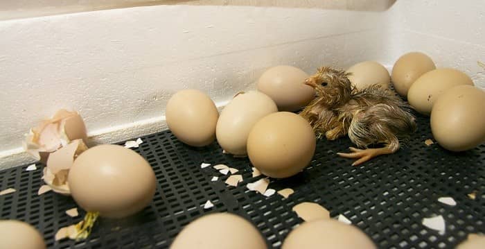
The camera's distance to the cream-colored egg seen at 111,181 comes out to 0.317 m.
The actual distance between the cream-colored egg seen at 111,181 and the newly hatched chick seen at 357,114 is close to 0.181 m.
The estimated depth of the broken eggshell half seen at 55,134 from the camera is 0.383 m.
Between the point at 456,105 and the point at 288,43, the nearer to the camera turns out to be the point at 456,105.
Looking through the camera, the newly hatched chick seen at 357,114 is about 0.403 m away.
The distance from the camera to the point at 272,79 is 0.428 m.
